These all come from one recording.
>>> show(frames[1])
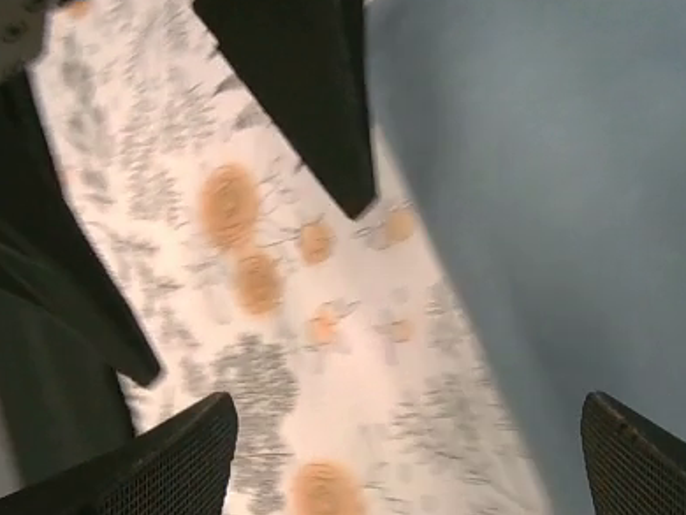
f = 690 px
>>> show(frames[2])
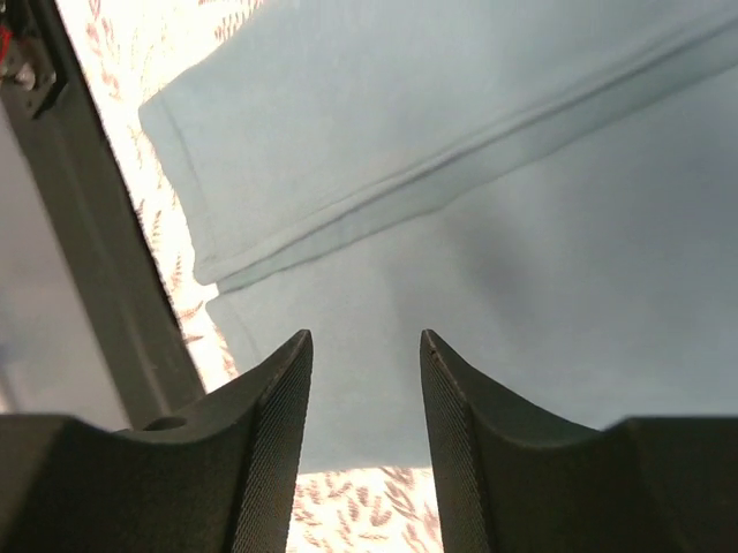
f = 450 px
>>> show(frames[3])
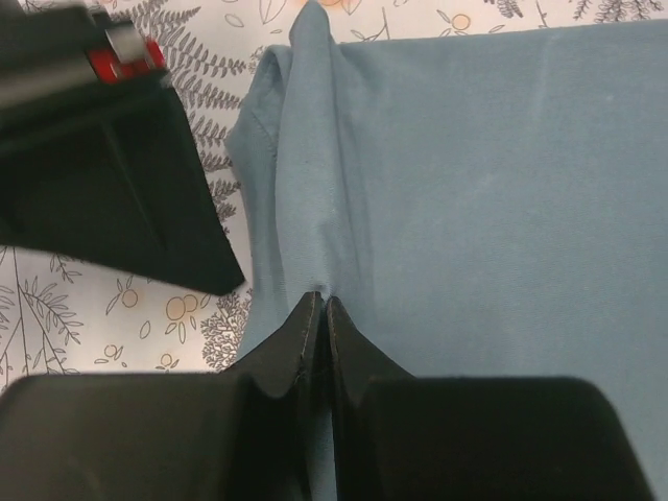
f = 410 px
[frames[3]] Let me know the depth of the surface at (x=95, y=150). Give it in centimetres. about 12.0 cm
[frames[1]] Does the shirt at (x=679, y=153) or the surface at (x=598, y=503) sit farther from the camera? the shirt at (x=679, y=153)
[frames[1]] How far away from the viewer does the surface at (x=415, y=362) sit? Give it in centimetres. about 27.1 cm
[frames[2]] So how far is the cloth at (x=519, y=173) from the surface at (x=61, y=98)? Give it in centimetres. about 36.8 cm
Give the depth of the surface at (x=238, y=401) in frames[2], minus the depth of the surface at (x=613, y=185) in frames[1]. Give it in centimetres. -12.9 cm
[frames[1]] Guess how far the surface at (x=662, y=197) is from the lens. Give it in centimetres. about 20.9 cm
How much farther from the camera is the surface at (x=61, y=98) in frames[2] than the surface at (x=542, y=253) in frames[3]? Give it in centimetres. 17.7 cm
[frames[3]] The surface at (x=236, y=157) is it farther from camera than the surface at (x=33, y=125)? yes
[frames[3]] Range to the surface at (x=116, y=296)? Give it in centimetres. about 20.0 cm
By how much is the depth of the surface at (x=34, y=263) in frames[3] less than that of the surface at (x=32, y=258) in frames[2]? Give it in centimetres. 24.6 cm
